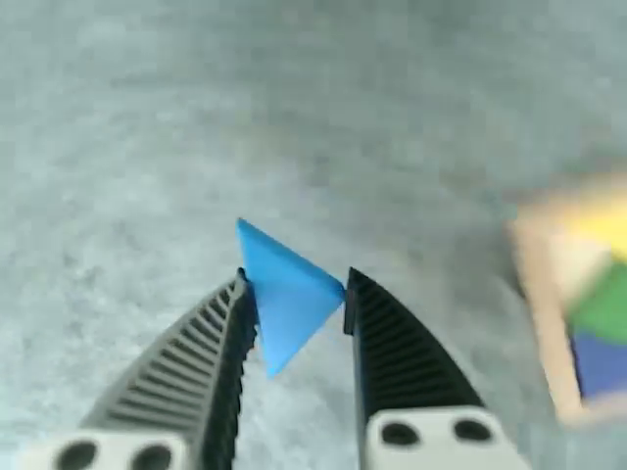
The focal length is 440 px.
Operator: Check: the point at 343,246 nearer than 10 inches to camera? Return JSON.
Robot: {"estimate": true}
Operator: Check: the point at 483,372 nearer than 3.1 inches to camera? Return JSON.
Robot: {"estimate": false}
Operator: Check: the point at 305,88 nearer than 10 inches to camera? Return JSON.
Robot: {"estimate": true}
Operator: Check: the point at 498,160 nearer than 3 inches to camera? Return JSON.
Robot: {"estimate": false}
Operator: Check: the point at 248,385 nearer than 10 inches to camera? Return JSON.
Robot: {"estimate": true}
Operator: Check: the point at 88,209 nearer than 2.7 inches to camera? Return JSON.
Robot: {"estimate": false}
